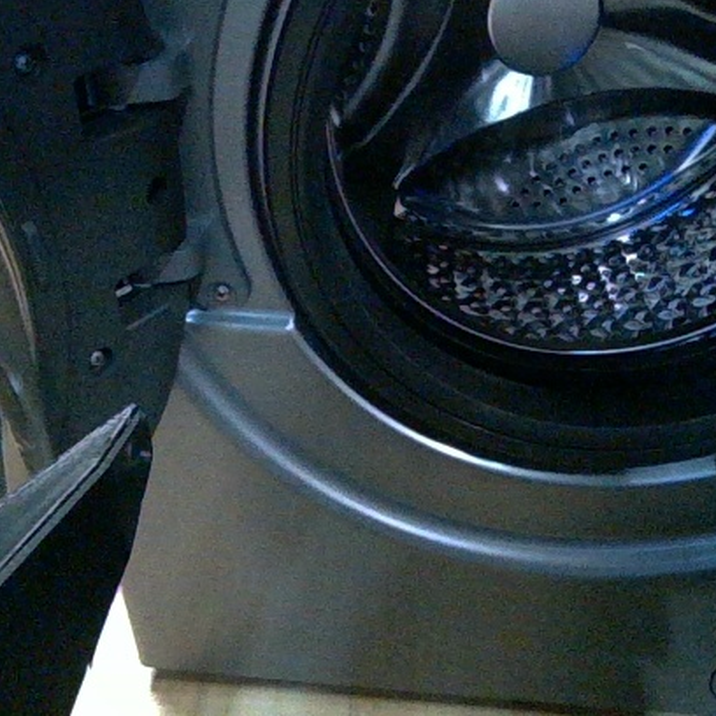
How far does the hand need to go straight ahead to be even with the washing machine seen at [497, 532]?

22.8 cm

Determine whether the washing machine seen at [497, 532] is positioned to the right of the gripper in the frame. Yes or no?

yes

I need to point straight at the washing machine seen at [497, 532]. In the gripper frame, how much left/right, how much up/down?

7.4 cm right, 27.4 cm down

